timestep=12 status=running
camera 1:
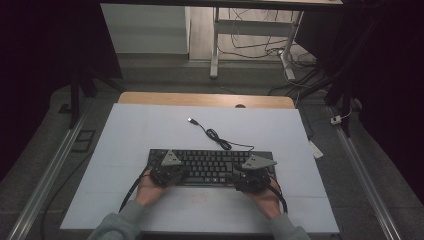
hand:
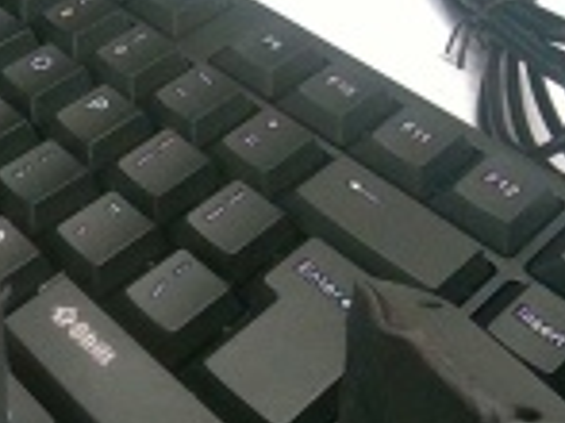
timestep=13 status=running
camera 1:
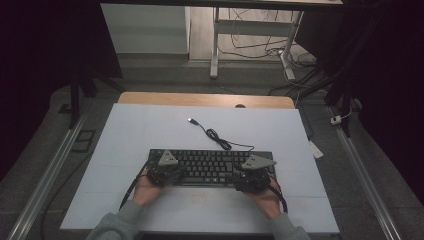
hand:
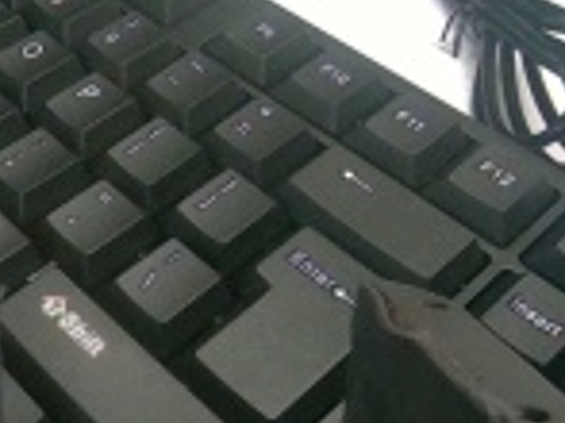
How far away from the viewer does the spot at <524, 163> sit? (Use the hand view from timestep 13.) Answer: 6.6 inches
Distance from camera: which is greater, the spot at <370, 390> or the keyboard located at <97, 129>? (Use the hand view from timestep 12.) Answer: The keyboard located at <97, 129>
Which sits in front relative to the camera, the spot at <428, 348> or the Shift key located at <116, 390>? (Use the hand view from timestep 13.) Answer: The spot at <428, 348>
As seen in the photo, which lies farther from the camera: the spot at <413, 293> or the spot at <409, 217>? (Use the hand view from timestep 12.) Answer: The spot at <409, 217>
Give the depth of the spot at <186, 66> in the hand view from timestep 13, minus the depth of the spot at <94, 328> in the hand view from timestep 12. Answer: 1.6 inches
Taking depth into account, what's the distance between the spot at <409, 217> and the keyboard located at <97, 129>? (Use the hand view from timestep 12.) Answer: 2.4 inches
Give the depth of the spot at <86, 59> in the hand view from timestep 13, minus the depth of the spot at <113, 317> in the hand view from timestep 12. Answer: 1.5 inches
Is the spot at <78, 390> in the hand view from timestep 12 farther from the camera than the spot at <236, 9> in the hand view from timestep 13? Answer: No
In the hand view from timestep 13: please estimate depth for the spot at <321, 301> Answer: 5.5 inches
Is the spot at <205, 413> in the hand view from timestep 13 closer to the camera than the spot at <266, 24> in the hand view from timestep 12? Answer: Yes
